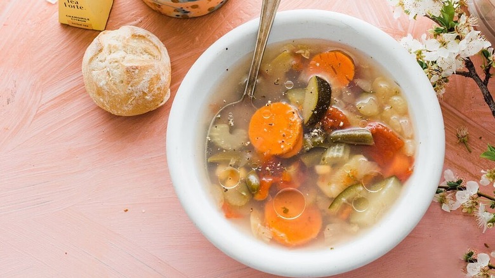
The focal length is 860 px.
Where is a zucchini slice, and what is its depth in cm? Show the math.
Pixel: (377, 202)
Endpoints: (357, 224), (398, 178)
Size in the image = sqrt((398 - 357)^2 + (224 - 178)^2) = 62 px
Real size ≈ 4.1 cm
Depth = focal length * real size / size in the image = 860 * 4.1 / 62 = 56.9 cm
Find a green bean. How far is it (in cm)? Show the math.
Pixel: (353, 136)
Endpoints: (330, 135), (372, 137)
Size in the image = sqrt((372 - 330)^2 + (137 - 135)^2) = 42 px
Real size ≈ 2.9 cm
Depth = focal length * real size / size in the image = 860 * 2.9 / 42 = 59.4 cm
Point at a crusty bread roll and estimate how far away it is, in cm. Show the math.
Pixel: (127, 71)
Endpoints: (93, 40), (162, 104)
Size in the image = sqrt((162 - 93)^2 + (104 - 40)^2) = 94 px
Real size ≈ 6.8 cm
Depth = focal length * real size / size in the image = 860 * 6.8 / 94 = 62.2 cm
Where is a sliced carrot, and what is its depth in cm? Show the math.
Pixel: (293, 226)
Endpoints: (265, 223), (320, 228)
Size in the image = sqrt((320 - 265)^2 + (228 - 223)^2) = 55 px
Real size ≈ 3.8 cm
Depth = focal length * real size / size in the image = 860 * 3.8 / 55 = 59.4 cm
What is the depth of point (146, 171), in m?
0.636
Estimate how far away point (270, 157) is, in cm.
59.3
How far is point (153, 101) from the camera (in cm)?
62.1
